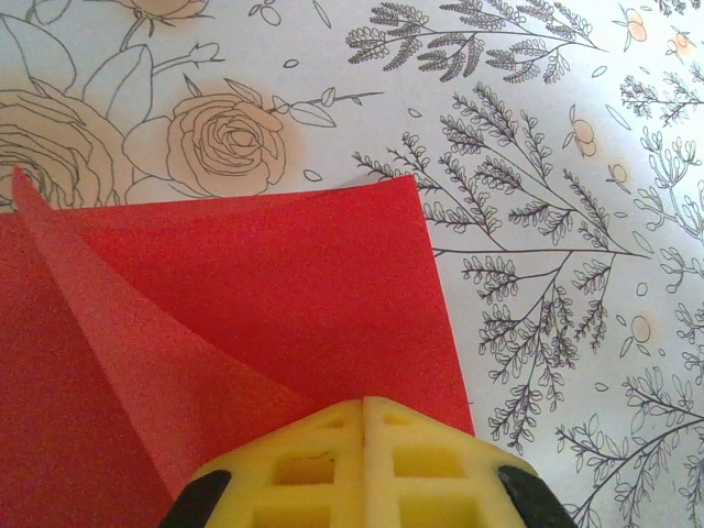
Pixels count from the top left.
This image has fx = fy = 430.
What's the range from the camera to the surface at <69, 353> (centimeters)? about 7.7 cm
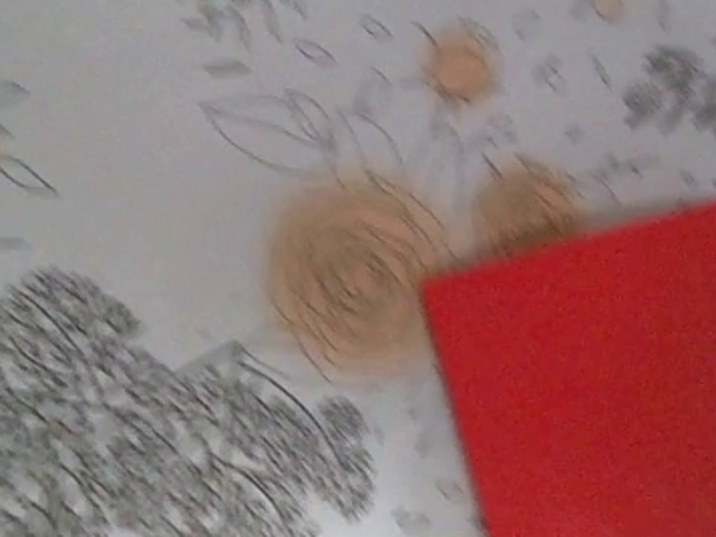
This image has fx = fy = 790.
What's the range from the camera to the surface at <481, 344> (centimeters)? about 16.7 cm
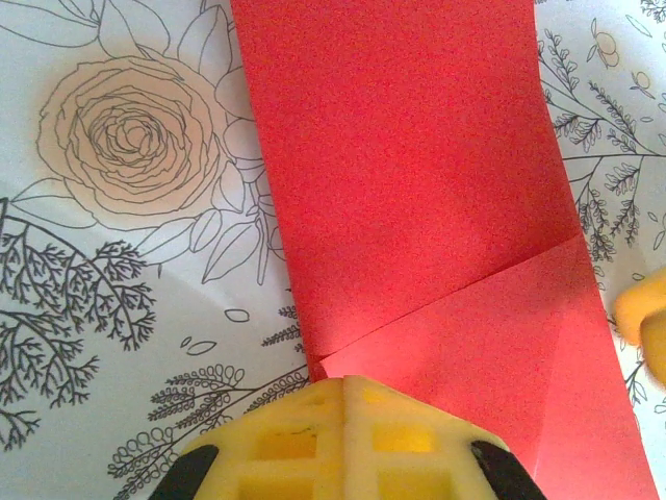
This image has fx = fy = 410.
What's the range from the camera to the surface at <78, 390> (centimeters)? about 8.1 cm
